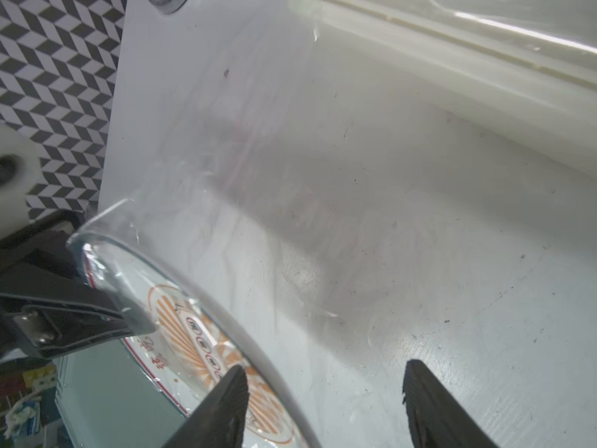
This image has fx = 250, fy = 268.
<question>How distant is the spot at pixel (422, 186) from the spot at pixel (212, 357)? Answer in mm. Return JSON.</question>
<answer>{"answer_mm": 197}</answer>
<question>How far away from the viewer does the spot at pixel (303, 226) sit? Answer in mm. Return JSON.</question>
<answer>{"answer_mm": 270}</answer>
<question>How much more distant than the spot at pixel (421, 121) is the spot at pixel (79, 80)? Answer in mm. Return JSON.</question>
<answer>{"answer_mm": 257}</answer>
<question>Say the depth of the spot at pixel (422, 186). Answer in mm. Return JSON.</question>
<answer>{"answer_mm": 213}</answer>
<question>Of the spot at pixel (212, 357) and the spot at pixel (218, 423), which sits deeper in the scene? Return JSON.</question>
<answer>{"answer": "spot at pixel (212, 357)"}</answer>
<question>How much is the distance from the spot at pixel (218, 423) to the spot at pixel (79, 80)? Answer in mm. Return JSON.</question>
<answer>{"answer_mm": 634}</answer>
